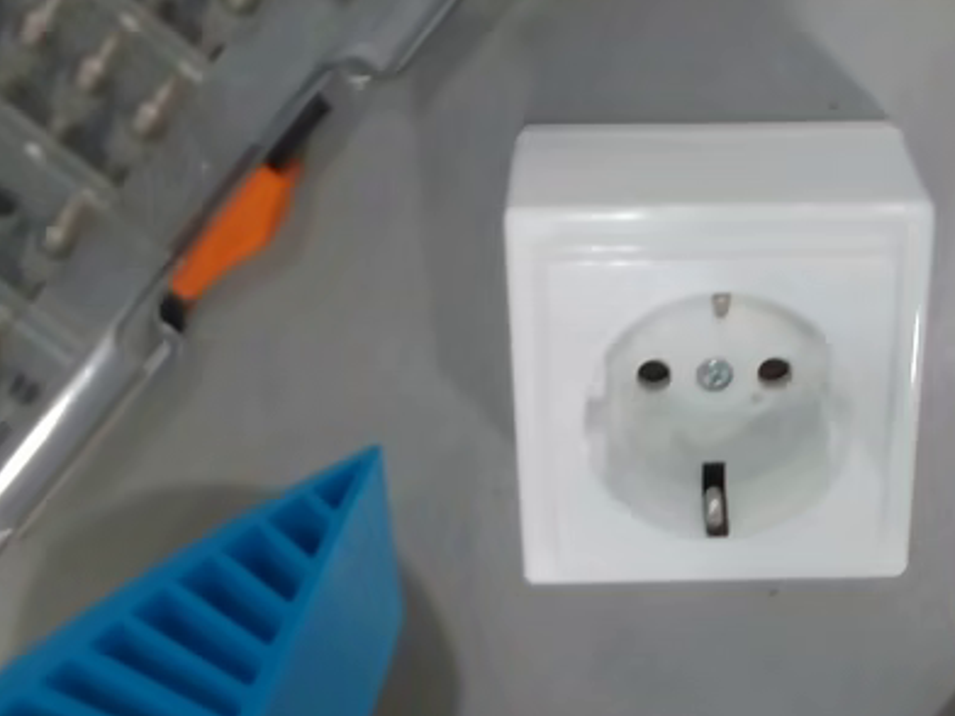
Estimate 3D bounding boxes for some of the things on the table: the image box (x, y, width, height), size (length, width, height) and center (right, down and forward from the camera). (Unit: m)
1. white power socket: [507, 124, 426, 458]; [0.060, 0.060, 0.051]; [0.038, -0.003, 0.237] m

